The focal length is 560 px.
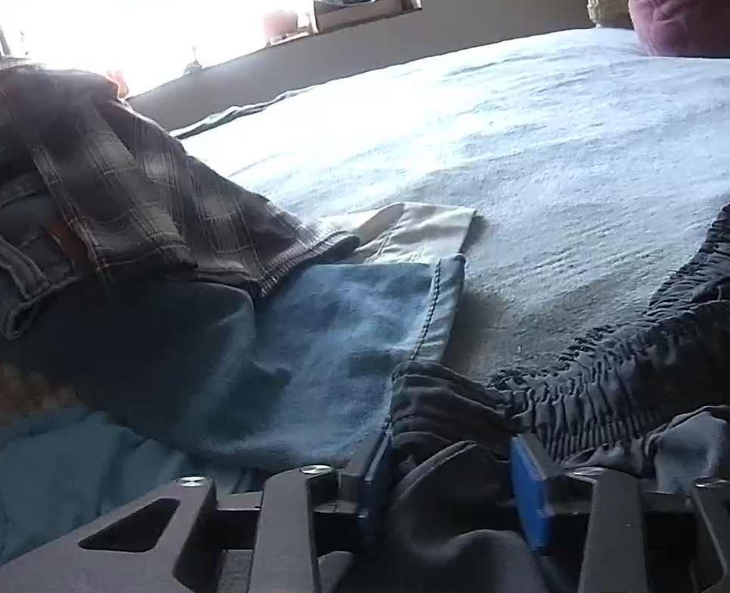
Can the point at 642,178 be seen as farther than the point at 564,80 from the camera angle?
No

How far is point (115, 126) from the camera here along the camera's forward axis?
30.9 centimetres

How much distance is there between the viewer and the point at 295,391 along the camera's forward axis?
0.23 meters

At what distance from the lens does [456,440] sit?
157 mm

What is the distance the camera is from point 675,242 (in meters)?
0.25

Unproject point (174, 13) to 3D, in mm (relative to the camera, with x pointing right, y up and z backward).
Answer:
(-900, 1265, -2223)

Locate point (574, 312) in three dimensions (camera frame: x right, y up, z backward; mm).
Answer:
(87, -6, -223)

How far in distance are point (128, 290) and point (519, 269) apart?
0.19m

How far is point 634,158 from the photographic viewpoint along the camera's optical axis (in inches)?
13.97

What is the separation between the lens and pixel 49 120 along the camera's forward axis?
27.2 centimetres

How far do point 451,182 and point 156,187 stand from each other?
0.20 m

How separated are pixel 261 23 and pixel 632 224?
2181 millimetres

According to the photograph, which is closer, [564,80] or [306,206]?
[306,206]

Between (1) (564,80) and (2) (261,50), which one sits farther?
(2) (261,50)

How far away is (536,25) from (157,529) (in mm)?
2143

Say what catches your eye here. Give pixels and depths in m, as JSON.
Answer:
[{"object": "plaid shirt", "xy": [146, 181], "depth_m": 0.292}, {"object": "blue-grey bedspread", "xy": [559, 143], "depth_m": 0.416}]

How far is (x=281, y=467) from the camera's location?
7.52 inches

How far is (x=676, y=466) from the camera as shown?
12.4 cm
